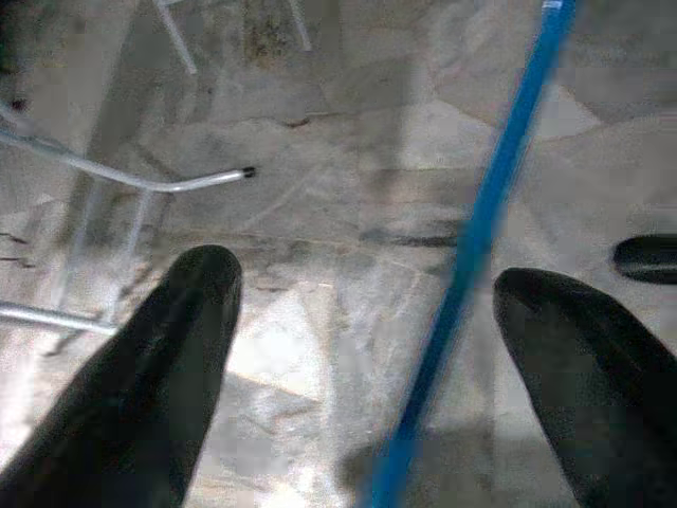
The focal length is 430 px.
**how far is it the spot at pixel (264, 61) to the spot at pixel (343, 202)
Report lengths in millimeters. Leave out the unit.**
518

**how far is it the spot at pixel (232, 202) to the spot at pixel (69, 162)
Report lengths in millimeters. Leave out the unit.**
346

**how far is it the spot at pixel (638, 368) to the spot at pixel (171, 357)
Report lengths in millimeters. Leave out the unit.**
67

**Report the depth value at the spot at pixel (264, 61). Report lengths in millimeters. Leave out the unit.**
1149

